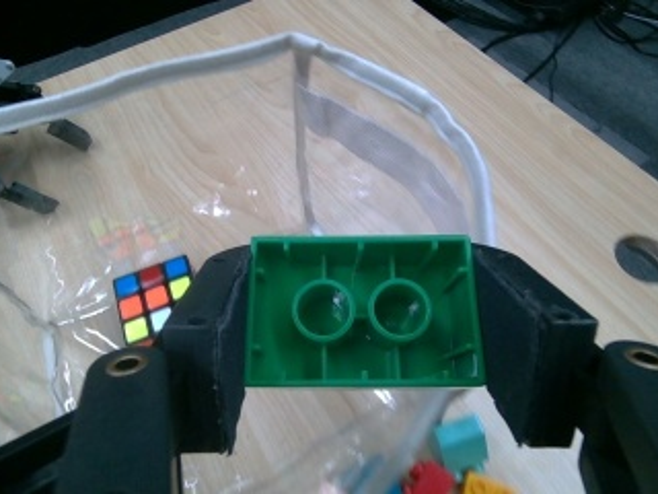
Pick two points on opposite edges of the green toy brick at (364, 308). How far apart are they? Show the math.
Physical span ≈ 3.1 cm
Opposite edges: (364, 237), (364, 385)
Span in the image = 385 − 237 = 148 px
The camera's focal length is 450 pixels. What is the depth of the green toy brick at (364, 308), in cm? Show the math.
Distance = focal length × physical span ÷ span in the image = 450 × 3.1 ÷ 148 = 9.4 cm
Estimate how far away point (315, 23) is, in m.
0.574
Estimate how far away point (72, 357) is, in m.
0.353
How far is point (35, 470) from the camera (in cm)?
6.4
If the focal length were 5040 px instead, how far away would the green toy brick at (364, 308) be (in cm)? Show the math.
Distance = focal length × physical span ÷ span in the image = 5040 × 3.1 ÷ 148 = 105.6 cm
